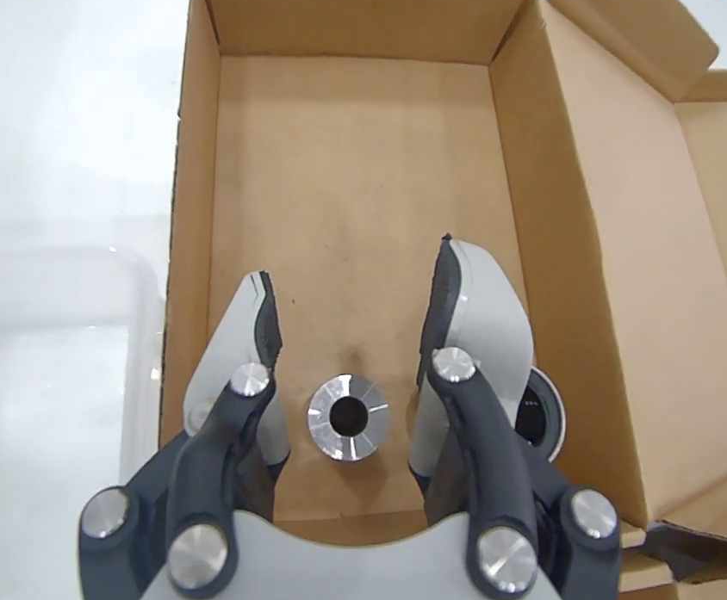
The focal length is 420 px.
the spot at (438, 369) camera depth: 8.9 centimeters
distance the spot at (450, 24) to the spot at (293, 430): 28.3 centimeters
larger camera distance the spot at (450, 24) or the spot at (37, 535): the spot at (450, 24)
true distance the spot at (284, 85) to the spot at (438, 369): 26.5 centimeters
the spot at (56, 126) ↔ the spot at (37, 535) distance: 24.6 centimeters
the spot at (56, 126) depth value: 26.3 centimeters
